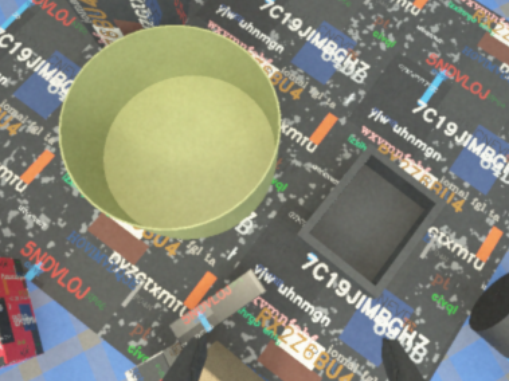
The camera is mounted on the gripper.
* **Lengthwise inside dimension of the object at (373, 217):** 7.6 cm
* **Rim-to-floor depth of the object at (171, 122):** 6.2 cm
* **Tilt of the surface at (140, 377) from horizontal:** 0°
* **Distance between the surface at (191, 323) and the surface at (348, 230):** 13.4 cm
